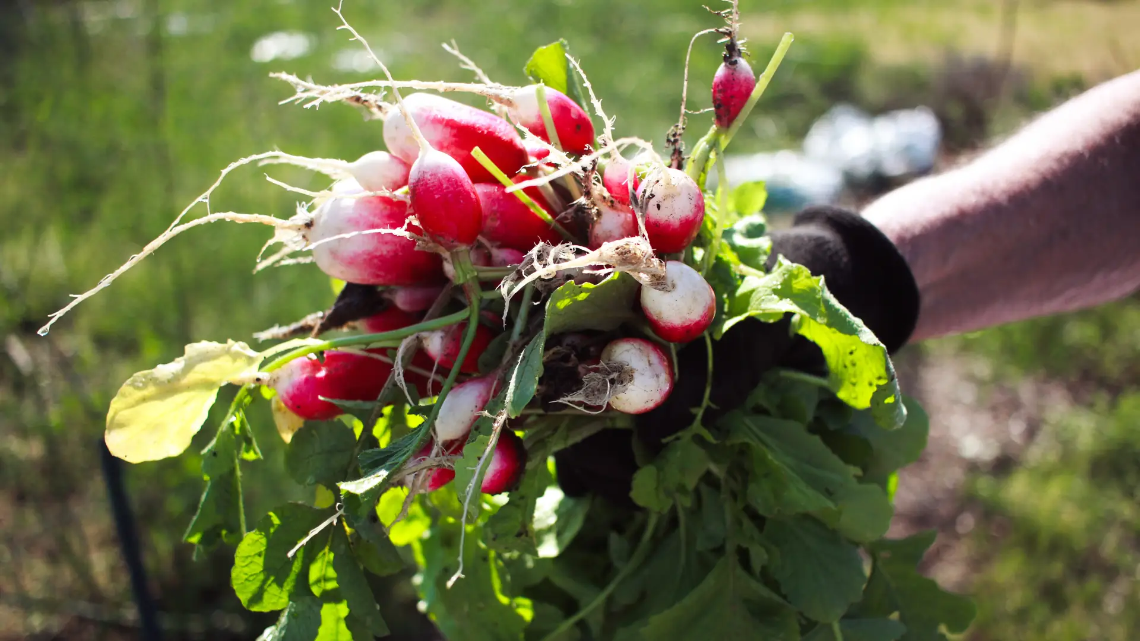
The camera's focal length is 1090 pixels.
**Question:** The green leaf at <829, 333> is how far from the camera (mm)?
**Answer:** 350 mm, roughly.

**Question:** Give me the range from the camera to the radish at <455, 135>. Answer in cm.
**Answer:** I'd estimate 35.9 cm.

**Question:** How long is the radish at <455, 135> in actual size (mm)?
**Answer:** Looks like 49 mm.

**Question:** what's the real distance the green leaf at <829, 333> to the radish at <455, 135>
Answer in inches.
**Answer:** 5.4 in or so.

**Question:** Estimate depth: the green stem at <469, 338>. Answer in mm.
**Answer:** About 334 mm from the camera.

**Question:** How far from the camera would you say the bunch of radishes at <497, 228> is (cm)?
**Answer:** That's 35.9 cm.

